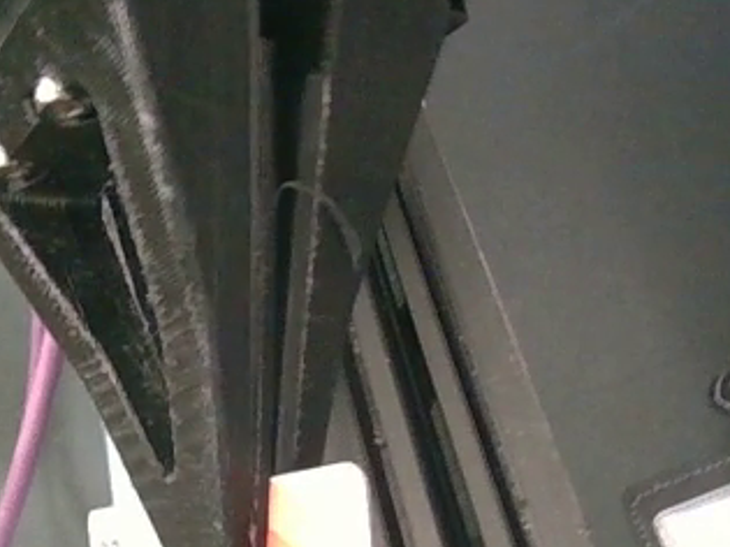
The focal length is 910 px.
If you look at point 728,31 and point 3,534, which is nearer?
point 728,31

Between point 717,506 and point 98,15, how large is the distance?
0.704 ft

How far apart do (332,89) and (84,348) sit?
1.91 inches

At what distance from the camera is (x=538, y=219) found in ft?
1.064

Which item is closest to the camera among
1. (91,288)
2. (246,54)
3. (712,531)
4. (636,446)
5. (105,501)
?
(246,54)

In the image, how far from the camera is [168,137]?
0.314 feet

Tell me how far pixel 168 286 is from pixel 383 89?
0.036m

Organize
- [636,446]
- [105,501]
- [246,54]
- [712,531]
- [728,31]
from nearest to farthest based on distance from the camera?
1. [246,54]
2. [712,531]
3. [636,446]
4. [728,31]
5. [105,501]

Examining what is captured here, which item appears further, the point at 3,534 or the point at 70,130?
the point at 3,534

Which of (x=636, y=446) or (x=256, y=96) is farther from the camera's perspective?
(x=636, y=446)

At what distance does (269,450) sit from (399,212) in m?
0.250

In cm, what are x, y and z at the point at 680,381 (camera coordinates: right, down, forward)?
(9.4, 3.3, 27.7)

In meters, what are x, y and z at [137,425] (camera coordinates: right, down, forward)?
(-0.030, 0.020, 0.116)

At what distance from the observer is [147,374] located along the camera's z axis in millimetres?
121

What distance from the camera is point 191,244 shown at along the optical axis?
0.324 feet

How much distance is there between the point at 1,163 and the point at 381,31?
5.4cm

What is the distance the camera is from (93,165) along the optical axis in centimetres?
12.6

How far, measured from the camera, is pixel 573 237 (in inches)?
12.39

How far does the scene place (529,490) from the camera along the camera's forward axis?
281 mm

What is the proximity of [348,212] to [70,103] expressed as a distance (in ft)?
0.116

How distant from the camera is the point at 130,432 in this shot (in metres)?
0.117

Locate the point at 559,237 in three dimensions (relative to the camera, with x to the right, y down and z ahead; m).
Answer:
(0.066, -0.011, 0.317)

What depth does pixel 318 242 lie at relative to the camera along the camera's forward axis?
110 millimetres
